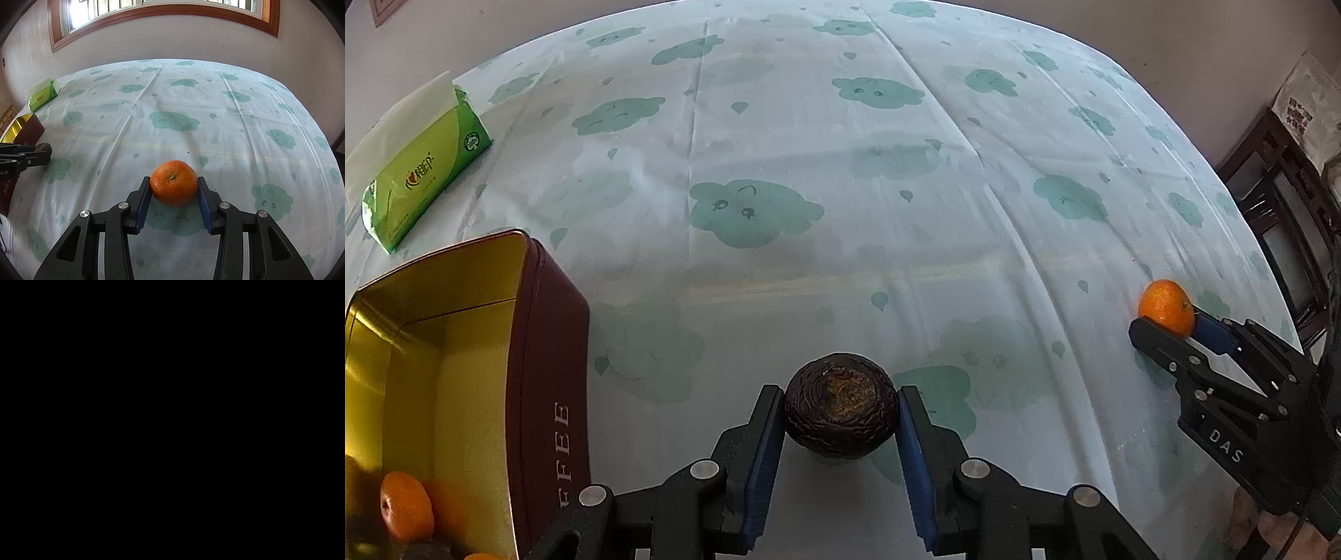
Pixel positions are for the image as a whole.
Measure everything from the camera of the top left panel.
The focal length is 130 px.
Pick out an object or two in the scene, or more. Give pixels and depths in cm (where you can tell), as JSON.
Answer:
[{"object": "orange tangerine", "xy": [174, 182], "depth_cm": 9.7}, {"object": "wood-framed window", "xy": [164, 12]}]

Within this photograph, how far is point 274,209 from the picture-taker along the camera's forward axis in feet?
0.333

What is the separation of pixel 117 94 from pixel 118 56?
0.588 metres

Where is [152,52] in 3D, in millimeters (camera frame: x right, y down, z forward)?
(-115, -510, 586)

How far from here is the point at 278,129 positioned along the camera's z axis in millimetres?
183

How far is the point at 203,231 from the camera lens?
0.320ft

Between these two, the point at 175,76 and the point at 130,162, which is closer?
the point at 130,162

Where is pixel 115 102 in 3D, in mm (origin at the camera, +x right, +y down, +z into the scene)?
(-111, -82, 228)

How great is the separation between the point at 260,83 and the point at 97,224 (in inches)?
19.20

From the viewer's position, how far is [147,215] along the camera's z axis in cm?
10.7

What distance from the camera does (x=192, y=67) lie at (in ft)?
1.176

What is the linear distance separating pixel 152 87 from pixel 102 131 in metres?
0.149

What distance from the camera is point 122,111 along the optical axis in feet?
0.685

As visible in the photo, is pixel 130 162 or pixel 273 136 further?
pixel 273 136

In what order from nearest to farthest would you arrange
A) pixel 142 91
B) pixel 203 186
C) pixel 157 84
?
pixel 203 186 < pixel 142 91 < pixel 157 84

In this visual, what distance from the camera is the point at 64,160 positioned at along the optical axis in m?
0.144

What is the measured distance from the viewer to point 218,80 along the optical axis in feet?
0.971

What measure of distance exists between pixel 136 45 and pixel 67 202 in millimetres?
771
